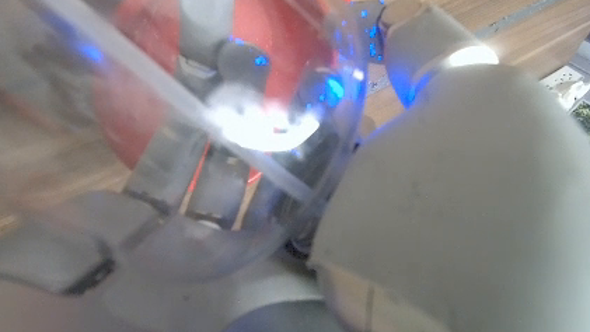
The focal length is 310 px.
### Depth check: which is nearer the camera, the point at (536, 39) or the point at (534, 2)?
The point at (534, 2) is closer.

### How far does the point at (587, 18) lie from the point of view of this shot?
About 55 cm from the camera.

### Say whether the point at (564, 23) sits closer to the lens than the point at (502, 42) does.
No

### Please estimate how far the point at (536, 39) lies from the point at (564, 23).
Looks like 7 cm.

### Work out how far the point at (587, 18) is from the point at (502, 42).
Roughly 29 cm in a straight line.

